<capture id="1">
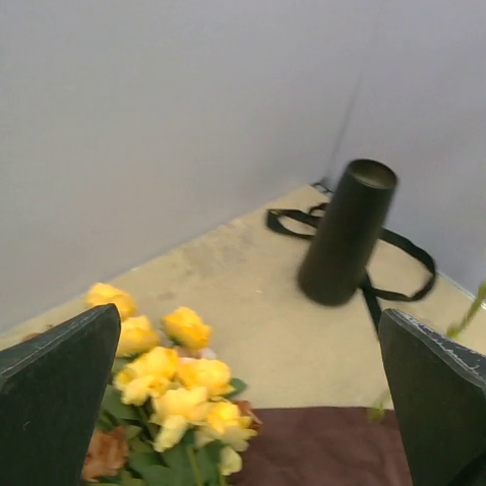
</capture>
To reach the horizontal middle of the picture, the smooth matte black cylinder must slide left.
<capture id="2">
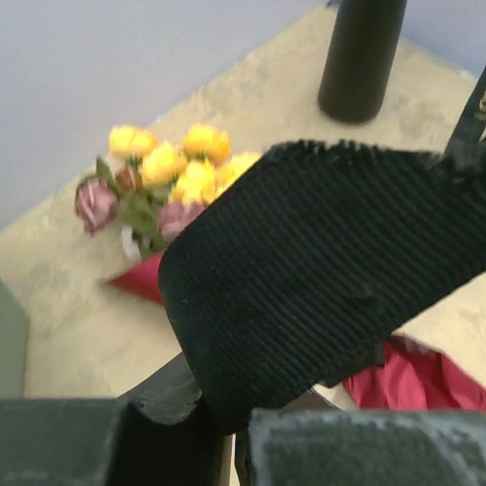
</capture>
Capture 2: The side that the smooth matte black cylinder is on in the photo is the right.
